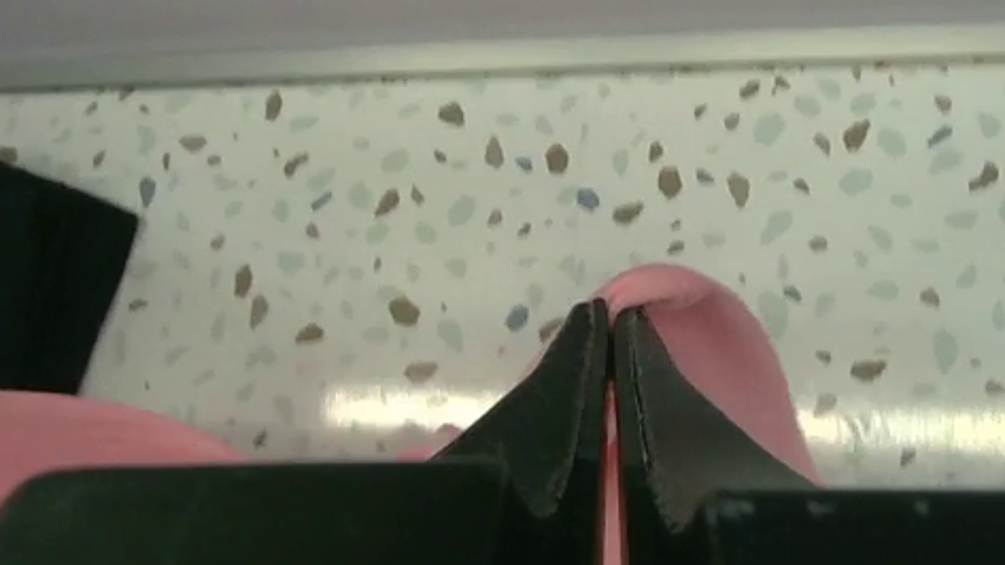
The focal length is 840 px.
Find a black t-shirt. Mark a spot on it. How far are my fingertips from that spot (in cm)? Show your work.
Where the fingertips would meet: at (610, 320), depth ≈ 14.9 cm
Black t-shirt: at (22, 249), depth ≈ 51.5 cm
Ahead = object depth - fingertip depth = 51.5 - 14.9 = 36.6 cm
Right of the fingertips ≈ -37.0 cm
Down from the fingertips ≈ 0.1 cm
Distance = sqrt(ahead^2 + right^2 + down^2) = sqrt(36.6^2 + (-37.0)^2 + 0.1^2) = 52.0 cm
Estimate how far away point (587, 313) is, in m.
0.13
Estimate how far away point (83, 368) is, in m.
0.53
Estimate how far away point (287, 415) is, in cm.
49.7
